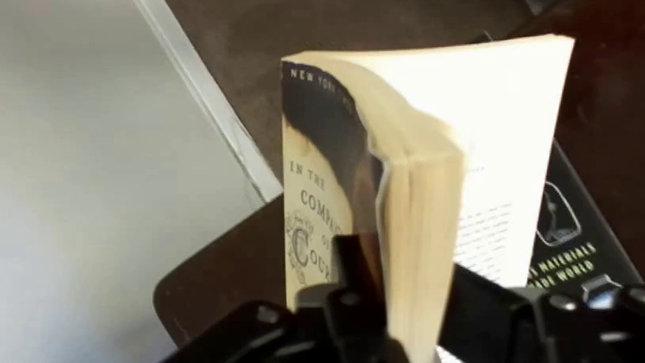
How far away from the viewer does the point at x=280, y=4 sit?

From where the picture was taken, the point at x=280, y=4 is about 127.7 centimetres away.

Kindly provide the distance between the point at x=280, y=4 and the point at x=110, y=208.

Measured in 3D, the distance from the point at x=280, y=4 to the point at x=110, y=208 is 60.9 centimetres.

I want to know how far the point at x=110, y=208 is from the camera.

The point at x=110, y=208 has a depth from the camera of 92.7 centimetres.

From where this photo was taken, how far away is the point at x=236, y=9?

The estimated depth of the point at x=236, y=9 from the camera is 131.6 centimetres.

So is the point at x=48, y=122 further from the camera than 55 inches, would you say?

No

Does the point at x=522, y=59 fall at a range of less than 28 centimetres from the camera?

Yes

